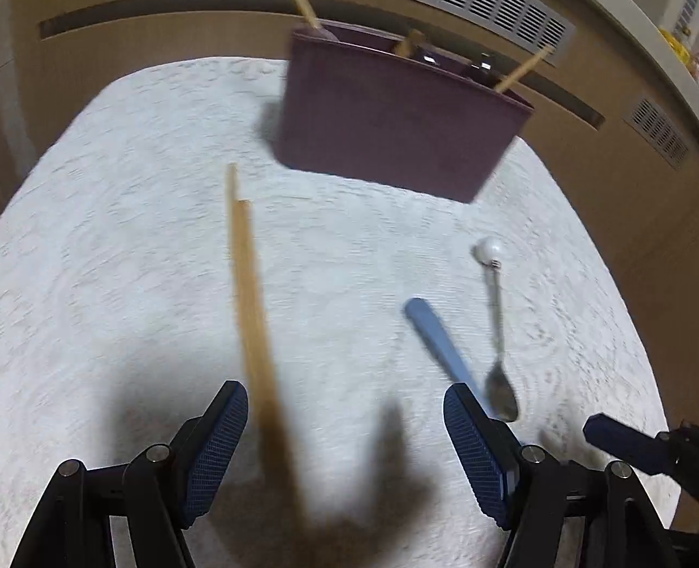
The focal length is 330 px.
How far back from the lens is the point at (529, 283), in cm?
23.6 cm
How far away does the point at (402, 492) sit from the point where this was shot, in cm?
12.9 cm
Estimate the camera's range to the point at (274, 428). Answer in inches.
5.3 in
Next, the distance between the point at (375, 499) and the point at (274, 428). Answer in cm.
5.6 cm
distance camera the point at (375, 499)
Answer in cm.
12.5 cm
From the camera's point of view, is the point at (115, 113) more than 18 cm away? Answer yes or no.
yes
